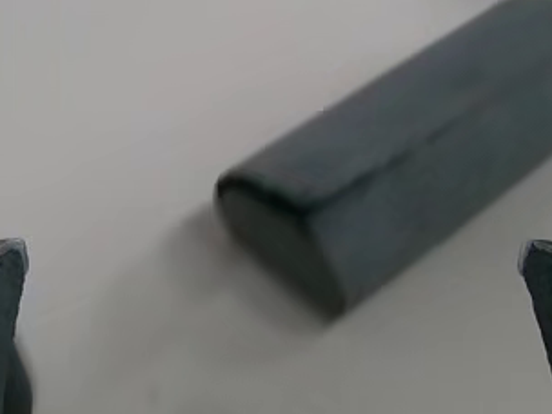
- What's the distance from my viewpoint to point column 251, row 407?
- 19.9 cm
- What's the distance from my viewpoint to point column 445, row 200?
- 22.7 cm
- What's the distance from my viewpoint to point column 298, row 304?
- 22.5 cm
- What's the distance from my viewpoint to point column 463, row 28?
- 27.6 cm
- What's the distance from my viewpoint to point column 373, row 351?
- 21.1 cm
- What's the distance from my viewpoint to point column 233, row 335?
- 21.8 cm
